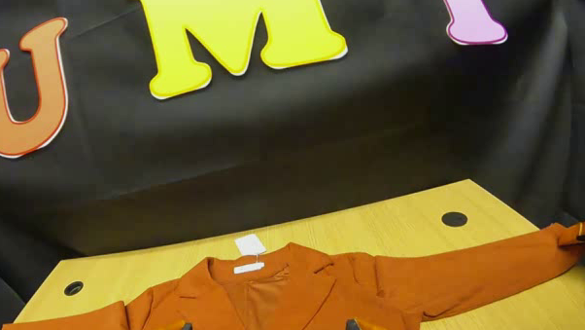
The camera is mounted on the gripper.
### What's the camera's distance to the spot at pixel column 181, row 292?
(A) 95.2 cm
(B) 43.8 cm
B

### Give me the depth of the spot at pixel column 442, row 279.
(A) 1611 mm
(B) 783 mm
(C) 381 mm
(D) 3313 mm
C

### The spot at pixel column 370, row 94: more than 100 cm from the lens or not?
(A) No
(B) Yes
A

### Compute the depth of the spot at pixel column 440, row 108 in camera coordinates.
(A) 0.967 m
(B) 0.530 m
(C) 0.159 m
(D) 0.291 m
B

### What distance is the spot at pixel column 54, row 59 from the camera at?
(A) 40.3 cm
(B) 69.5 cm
A

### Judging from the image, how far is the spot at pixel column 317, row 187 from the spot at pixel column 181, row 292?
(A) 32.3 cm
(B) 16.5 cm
A

